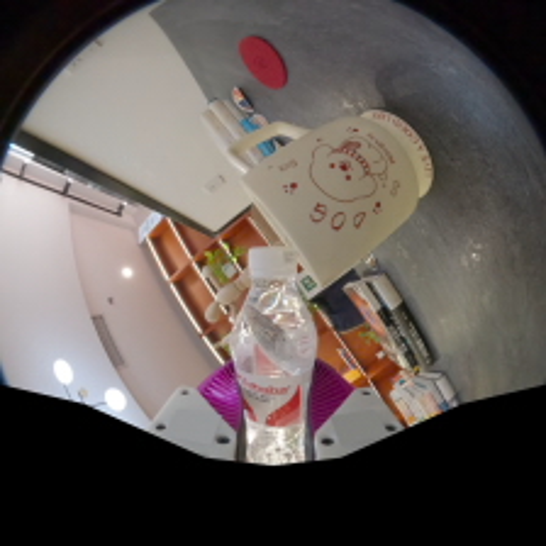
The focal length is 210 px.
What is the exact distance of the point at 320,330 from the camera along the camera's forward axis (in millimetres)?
2356

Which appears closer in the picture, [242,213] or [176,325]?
[242,213]

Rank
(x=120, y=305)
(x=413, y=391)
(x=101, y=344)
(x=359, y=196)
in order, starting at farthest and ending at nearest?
(x=120, y=305), (x=101, y=344), (x=413, y=391), (x=359, y=196)

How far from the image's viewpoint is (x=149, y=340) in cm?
181.3

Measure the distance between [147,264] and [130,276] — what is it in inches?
19.06

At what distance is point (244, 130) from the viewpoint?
0.351 metres

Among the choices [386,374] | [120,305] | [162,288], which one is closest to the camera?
[120,305]

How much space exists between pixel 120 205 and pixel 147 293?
1.275 m

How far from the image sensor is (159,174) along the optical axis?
63.2cm

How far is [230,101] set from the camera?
0.309m

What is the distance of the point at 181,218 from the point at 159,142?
0.489 meters

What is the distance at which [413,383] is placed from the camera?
1.206 ft

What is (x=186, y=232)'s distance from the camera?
267.8cm

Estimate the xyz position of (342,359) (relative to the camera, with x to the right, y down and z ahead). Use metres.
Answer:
(0.851, 1.081, 2.395)

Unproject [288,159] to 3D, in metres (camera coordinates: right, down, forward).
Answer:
(0.008, -0.058, 0.098)

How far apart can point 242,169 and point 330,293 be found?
2.989ft

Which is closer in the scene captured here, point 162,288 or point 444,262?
point 444,262

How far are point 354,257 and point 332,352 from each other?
2.590 meters

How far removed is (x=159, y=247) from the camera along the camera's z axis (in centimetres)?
275.7

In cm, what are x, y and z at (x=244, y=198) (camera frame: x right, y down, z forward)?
(-17.5, -44.6, 123.2)

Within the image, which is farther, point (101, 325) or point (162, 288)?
point (162, 288)

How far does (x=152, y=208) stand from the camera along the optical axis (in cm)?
73.9

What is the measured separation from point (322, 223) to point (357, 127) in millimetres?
66
